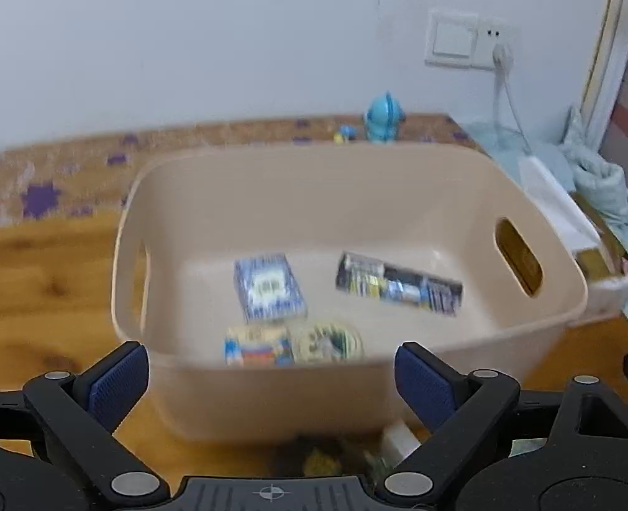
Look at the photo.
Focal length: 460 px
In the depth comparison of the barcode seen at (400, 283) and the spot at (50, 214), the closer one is the barcode seen at (400, 283).
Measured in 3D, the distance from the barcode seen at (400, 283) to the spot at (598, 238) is 202 mm.
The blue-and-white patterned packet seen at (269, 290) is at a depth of 374 mm.
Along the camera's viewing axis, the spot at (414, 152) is 385 mm out.
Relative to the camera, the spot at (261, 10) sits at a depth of 554 mm.
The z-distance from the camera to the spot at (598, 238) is 382 mm.
